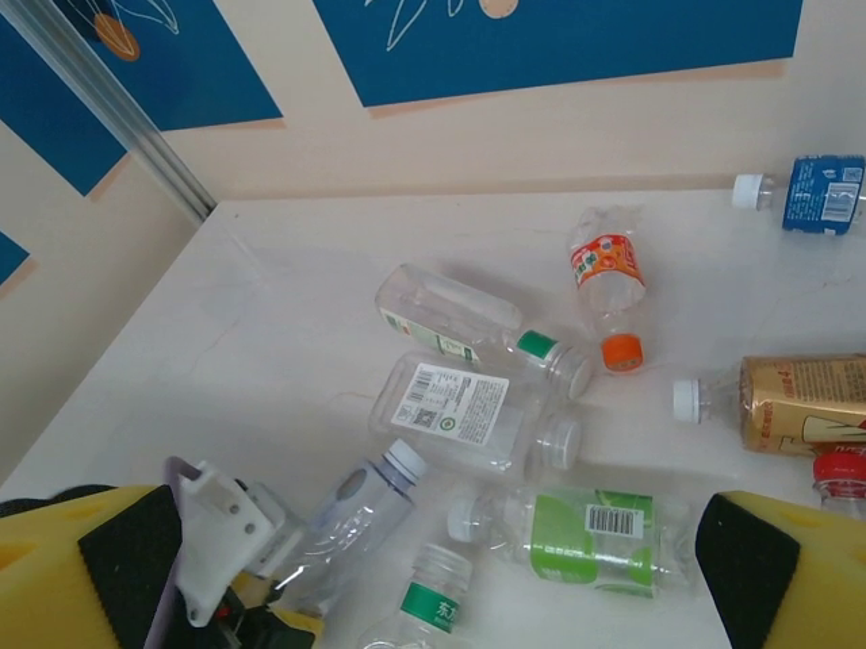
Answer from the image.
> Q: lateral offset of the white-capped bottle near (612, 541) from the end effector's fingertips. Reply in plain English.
Just about 10.7cm right.
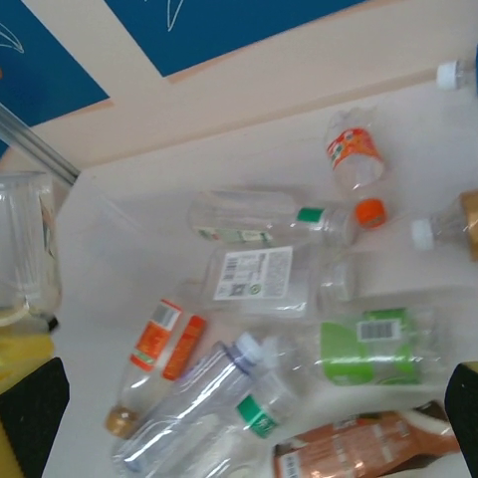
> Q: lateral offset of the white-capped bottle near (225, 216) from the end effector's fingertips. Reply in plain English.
Just about 3.6cm left.
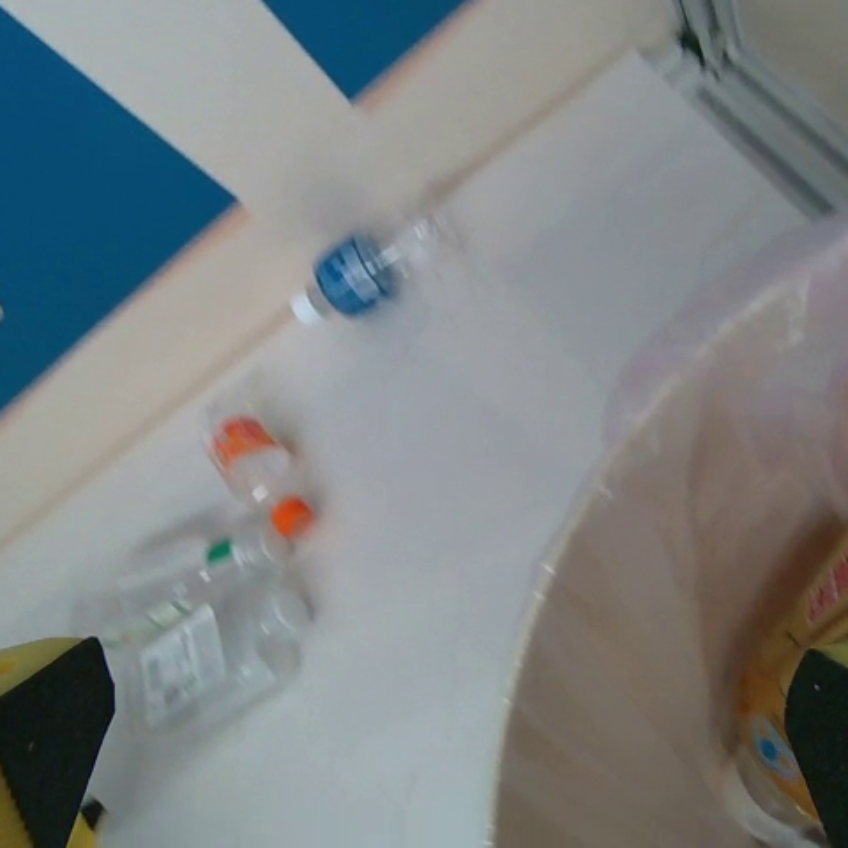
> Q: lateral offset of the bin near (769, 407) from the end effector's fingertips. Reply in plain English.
Just about 7.8cm right.
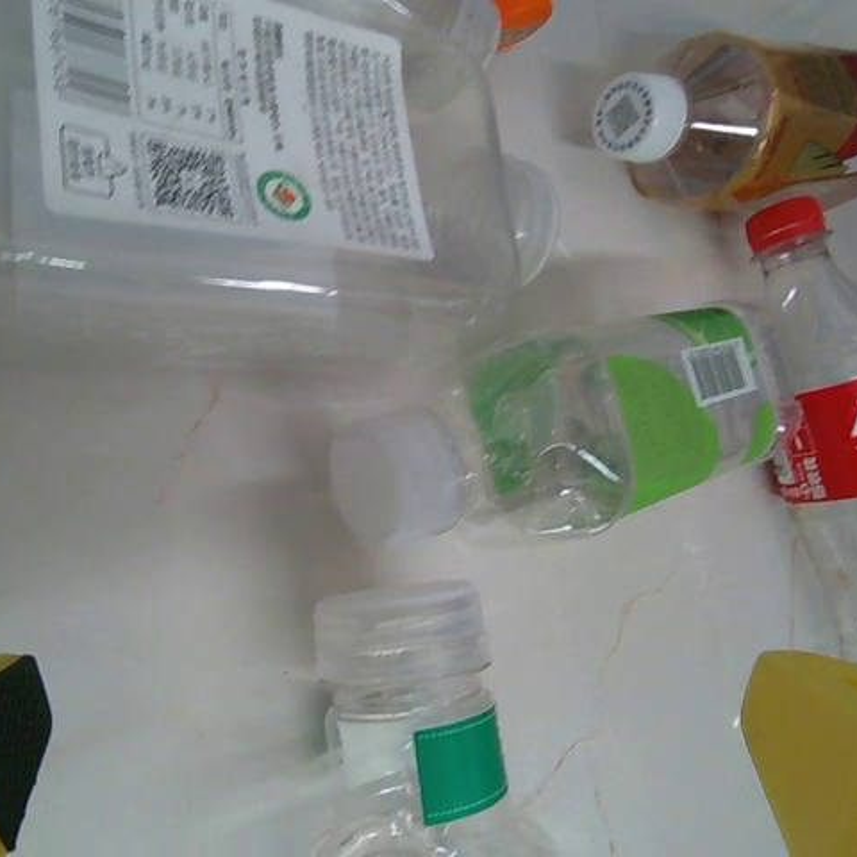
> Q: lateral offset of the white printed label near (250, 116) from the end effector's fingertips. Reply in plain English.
Just about 3.0cm left.
